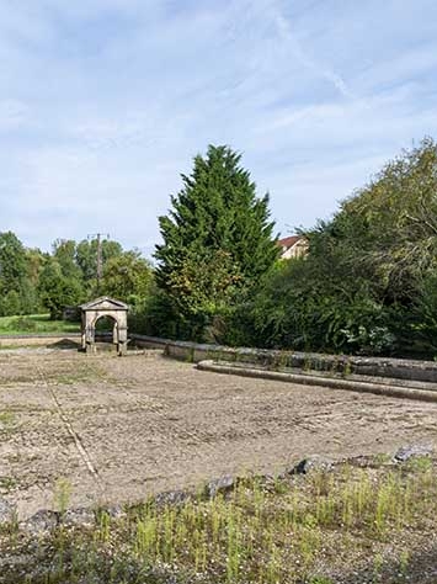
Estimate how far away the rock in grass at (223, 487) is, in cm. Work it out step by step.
Edge pixels: (205, 491), (238, 479)
Physical size ~ 29.9 cm
Apparent size = sqrt((238 - 205)**2 + (491 - 479)**2) = 35 px
Focal length ~ 480 px
Depth = focal length * physical size / apparent size = 480 * 29.9 / 35 = 410.1 cm
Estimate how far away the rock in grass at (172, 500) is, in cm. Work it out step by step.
Edge pixels: (155, 501), (191, 495)
Physical size ~ 28.6 cm
Apparent size = sqrt((191 - 155)**2 + (501 - 495)**2) = 36 px
Depth = focal length * physical size / apparent size = 480 * 28.6 / 36 = 381.3 cm
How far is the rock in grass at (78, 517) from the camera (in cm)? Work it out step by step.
Edge pixels: (60, 516), (96, 518)
Physical size ~ 25.1 cm
Apparent size = sqrt((96 - 60)**2 + (518 - 516)**2) = 36 px
Depth = focal length * physical size / apparent size = 480 * 25.1 / 36 = 334.7 cm
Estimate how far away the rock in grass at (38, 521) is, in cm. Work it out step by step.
Edge pixels: (21, 523), (58, 523)
Physical size ~ 25.2 cm
Apparent size = 58 - 21 = 37 px
Depth = focal length * physical size / apparent size = 480 * 25.2 / 37 = 326.9 cm
